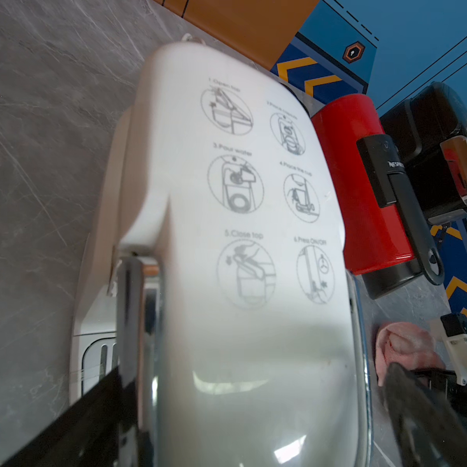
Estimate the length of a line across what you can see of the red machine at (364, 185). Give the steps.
Physical span: about 20.0 cm
Endpoints: (333, 101), (401, 284)
Span in pixels = sqrt((401 - 333)^2 + (284 - 101)^2) = 195 px
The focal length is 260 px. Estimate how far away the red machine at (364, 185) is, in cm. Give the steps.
Depth = focal length * physical span / span in pixels = 260 * 20.0 / 195 = 26.7 cm
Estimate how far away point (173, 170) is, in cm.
8.6
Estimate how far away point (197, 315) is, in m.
0.073
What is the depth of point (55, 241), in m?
0.255
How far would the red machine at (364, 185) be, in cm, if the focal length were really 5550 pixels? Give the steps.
Depth = focal length * physical span / span in pixels = 5550 * 20.0 / 195 = 569.2 cm
